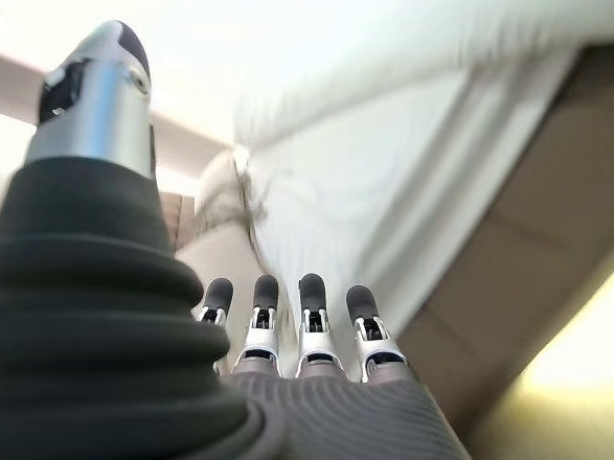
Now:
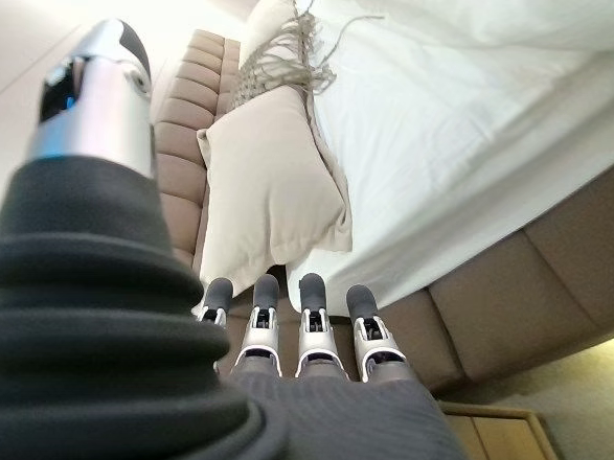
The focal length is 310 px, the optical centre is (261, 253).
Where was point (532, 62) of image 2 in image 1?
[386, 196]
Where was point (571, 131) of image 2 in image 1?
[426, 234]
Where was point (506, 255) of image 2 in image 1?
[424, 330]
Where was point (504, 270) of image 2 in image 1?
[426, 343]
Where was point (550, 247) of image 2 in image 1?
[449, 317]
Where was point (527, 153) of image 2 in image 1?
[405, 252]
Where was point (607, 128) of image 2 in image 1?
[449, 228]
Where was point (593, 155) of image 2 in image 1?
[449, 247]
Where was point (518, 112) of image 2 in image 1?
[387, 227]
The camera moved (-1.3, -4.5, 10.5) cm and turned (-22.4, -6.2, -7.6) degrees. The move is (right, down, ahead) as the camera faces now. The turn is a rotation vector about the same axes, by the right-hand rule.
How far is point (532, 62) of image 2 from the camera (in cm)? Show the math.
Same point in image 1: (386, 196)
Lens distortion: too large to triangulate
Depth by eye ~ 37.2 cm
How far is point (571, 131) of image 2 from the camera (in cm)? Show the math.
Same point in image 1: (426, 234)
Lens distortion: too large to triangulate
Depth by eye ~ 38.7 cm
